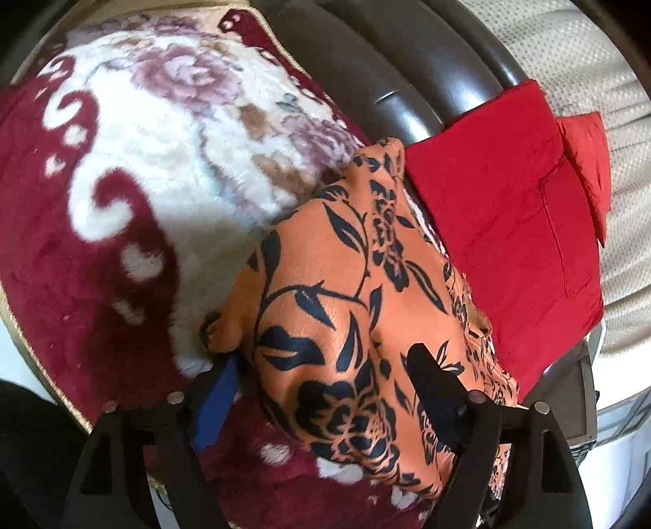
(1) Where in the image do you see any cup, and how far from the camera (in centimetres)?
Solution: I don't see any cup in this image.
(2) From this vantage point, how far off is the spot at pixel [223, 383]? A rough figure will do.
Solution: 8 centimetres
(3) In the actual world, the spot at pixel [249, 284] is how far from the spot at pixel [297, 484]? A rough figure will do.
Solution: 12 centimetres
(4) Can you see the orange garment?
Solution: yep
(5) Does the photo show a plush maroon-and-cream floral blanket?
Solution: yep
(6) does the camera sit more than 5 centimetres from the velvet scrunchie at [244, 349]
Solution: I don't see any velvet scrunchie in this image.
